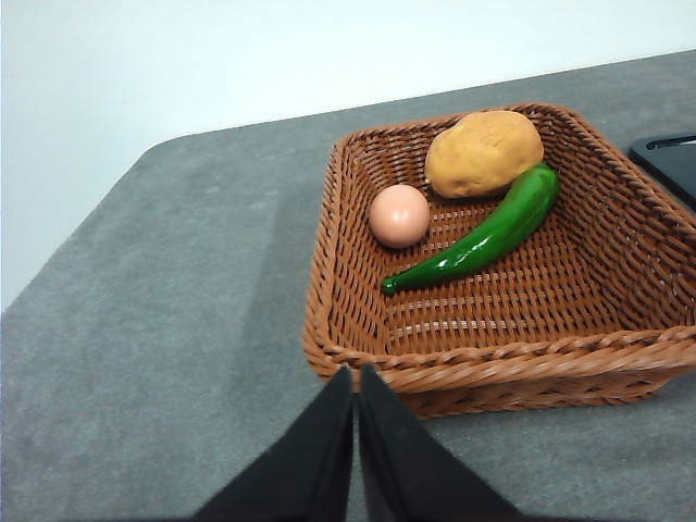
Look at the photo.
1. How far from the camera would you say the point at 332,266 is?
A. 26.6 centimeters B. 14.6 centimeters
A
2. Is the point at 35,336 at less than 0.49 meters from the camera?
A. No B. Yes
B
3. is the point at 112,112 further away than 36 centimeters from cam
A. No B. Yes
B
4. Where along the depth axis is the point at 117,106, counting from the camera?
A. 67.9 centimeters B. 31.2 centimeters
A
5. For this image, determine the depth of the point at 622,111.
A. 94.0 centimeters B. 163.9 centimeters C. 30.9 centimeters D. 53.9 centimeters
D
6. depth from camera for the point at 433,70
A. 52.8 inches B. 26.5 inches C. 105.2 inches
B
